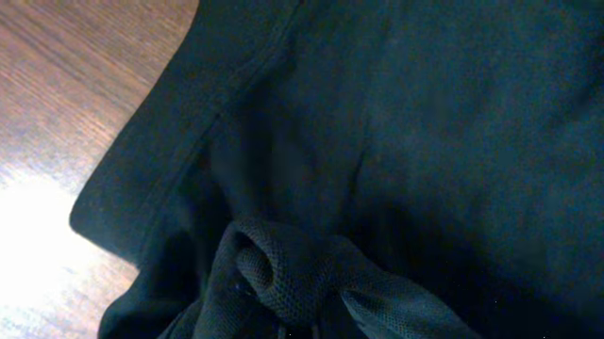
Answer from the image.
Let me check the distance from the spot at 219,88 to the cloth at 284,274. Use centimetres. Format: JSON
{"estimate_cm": 11.9}
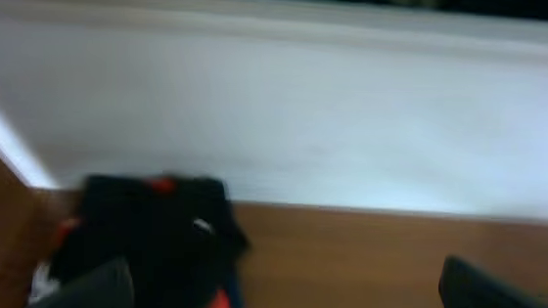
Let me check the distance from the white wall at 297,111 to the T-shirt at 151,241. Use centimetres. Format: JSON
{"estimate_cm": 28.6}
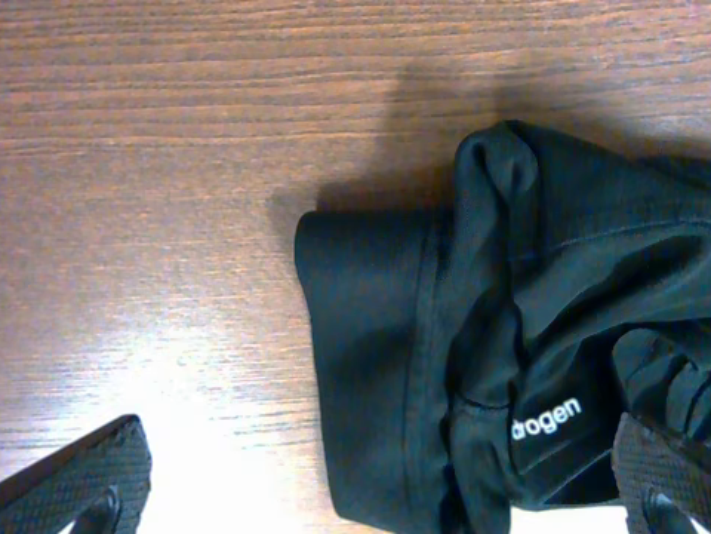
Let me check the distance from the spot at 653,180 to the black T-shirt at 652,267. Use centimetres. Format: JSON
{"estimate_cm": 3.5}
